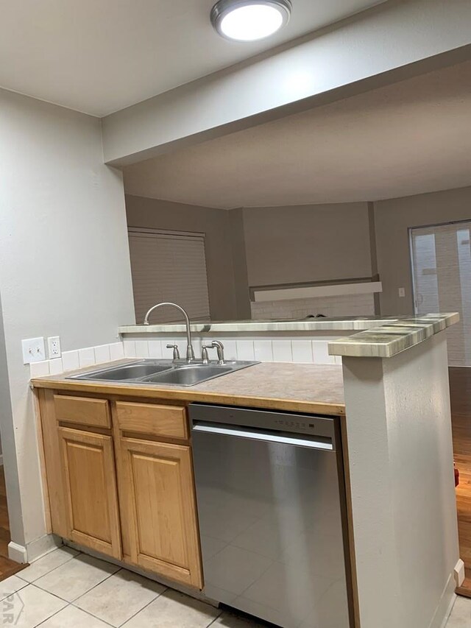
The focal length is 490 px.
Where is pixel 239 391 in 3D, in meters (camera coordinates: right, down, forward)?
(0.01, 0.28, 1.79)

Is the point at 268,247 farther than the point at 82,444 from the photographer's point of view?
Yes

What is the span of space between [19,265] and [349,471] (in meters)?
1.85

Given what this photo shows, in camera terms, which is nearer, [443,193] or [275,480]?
[275,480]

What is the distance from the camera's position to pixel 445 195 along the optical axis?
6.12 metres

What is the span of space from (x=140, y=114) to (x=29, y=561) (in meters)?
2.37

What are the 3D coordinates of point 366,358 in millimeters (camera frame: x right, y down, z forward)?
(356, 122, 1333)

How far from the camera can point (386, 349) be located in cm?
128

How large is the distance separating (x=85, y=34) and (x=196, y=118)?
64 centimetres

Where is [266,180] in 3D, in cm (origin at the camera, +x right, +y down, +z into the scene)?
(29, -127, 469)

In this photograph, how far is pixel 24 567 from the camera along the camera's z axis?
93.6 inches

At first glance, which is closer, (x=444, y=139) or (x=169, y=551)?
(x=169, y=551)

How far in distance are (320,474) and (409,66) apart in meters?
1.51

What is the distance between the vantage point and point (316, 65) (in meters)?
2.06

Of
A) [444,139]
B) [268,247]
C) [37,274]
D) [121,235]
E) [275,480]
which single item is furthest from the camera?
[268,247]

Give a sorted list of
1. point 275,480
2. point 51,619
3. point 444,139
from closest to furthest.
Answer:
point 275,480 → point 51,619 → point 444,139

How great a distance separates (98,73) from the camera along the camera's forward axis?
2.32 metres

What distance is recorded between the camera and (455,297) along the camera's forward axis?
20.4ft

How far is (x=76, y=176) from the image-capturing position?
274 centimetres

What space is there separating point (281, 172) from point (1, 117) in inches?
102

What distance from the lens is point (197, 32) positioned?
201cm

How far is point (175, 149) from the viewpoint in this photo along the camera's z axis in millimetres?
2668

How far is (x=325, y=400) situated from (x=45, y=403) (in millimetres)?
1551
